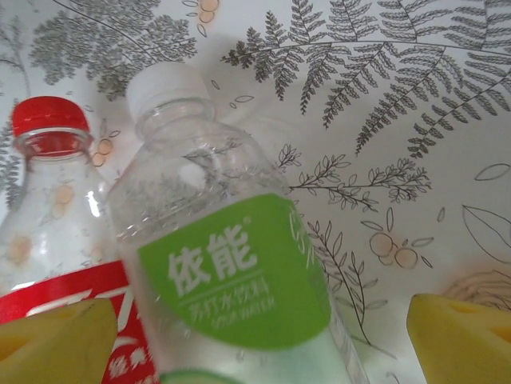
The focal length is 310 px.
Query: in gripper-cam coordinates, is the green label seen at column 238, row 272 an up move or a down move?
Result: The gripper should go up.
